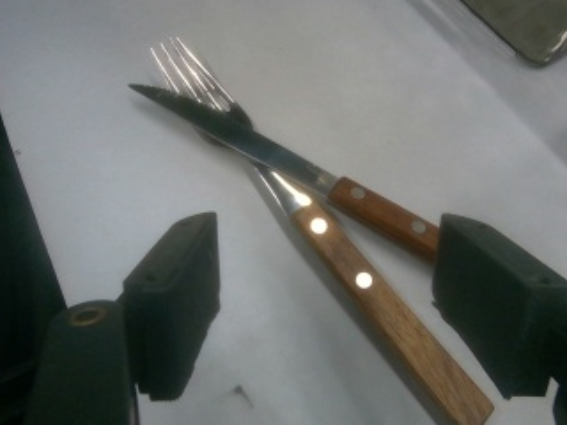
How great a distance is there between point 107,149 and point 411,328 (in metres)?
0.15

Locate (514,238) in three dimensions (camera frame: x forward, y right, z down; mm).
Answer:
(160, 98, 11)

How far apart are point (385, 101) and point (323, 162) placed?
0.152ft

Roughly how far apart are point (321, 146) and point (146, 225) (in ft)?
0.28

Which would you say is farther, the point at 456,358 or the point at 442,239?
the point at 456,358

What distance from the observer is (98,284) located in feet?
0.51

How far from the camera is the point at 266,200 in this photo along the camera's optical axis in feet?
0.55

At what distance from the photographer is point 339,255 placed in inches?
5.75

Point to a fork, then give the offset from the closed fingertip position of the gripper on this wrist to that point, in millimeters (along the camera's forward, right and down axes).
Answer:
(342, 266), offset (32, 11, 14)

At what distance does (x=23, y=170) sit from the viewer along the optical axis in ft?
0.58

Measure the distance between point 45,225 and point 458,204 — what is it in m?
0.18

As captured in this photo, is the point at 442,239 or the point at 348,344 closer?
the point at 442,239

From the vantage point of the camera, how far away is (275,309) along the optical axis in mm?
152

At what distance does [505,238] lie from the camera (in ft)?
0.27

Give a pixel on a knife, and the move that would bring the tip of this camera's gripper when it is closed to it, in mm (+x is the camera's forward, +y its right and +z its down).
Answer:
(271, 154), offset (54, -16, -31)

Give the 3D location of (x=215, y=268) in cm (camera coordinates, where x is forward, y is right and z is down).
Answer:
(9.5, -1.7, 1.4)

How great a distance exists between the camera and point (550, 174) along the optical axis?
0.17 m

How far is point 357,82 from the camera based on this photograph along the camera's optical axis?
19.3 centimetres
